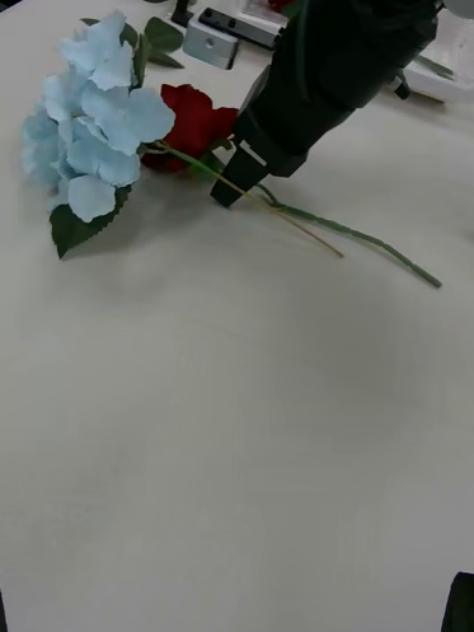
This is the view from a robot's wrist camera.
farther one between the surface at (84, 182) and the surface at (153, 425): The surface at (84, 182).
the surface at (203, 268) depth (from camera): 16 in.
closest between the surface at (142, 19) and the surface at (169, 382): The surface at (169, 382).
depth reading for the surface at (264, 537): 11 in.
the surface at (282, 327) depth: 15 in.
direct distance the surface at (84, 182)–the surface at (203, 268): 4 in.
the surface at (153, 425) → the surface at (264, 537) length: 4 in.
